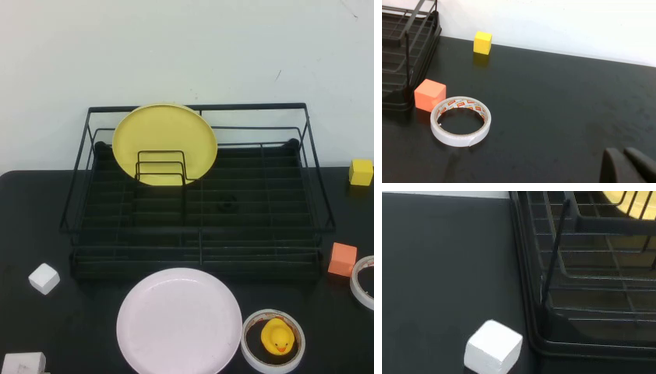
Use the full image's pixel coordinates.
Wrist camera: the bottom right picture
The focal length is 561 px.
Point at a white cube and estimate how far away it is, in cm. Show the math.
Pixel: (493, 350)
Edges: (469, 337), (515, 362)
Apparent span = √((515 − 469)² + (362 − 337)²) = 52 px
True span ≈ 4.5 cm
Distance = focal length × true span ÷ apparent span = 561 × 4.5 ÷ 52 = 48.5 cm
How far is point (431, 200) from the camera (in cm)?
70.4
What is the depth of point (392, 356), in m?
0.484
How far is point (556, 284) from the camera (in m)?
0.527
